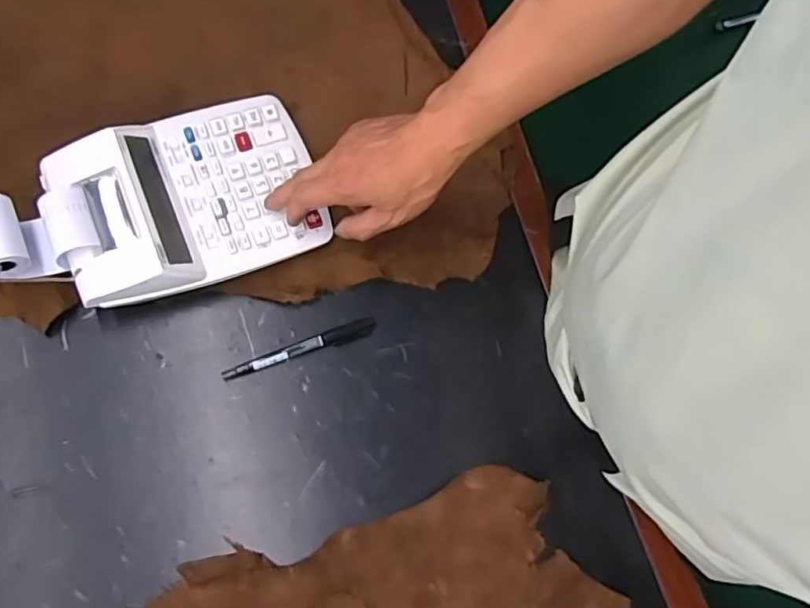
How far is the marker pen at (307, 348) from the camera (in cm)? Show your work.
Edges: (222, 377), (376, 323)
Physical span across the view ~ 14.2 cm
Span in the image = sqrt((376 - 222)**2 + (377 - 323)**2) = 163 px
Focal length ~ 610 px
Distance = focal length * physical span / span in the image = 610 * 14.2 / 163 = 53.1 cm
